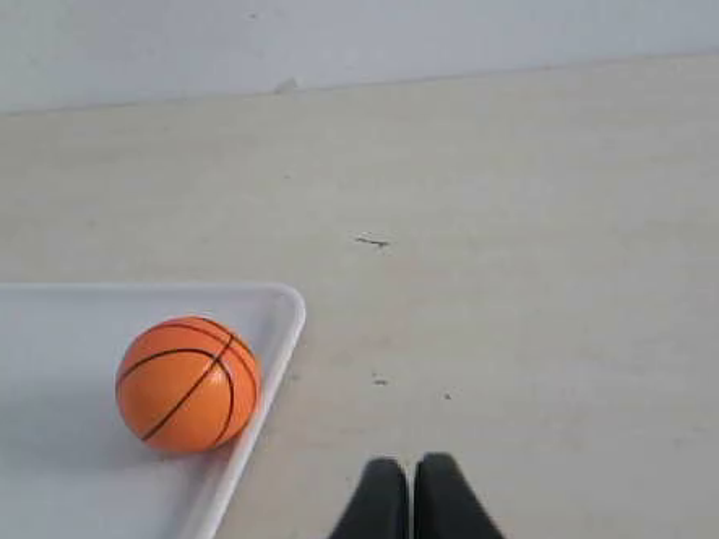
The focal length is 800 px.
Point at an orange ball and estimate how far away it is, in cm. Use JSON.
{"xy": [189, 374], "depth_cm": 32.5}
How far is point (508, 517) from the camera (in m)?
0.313
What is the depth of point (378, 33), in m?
0.646
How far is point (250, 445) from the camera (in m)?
0.350
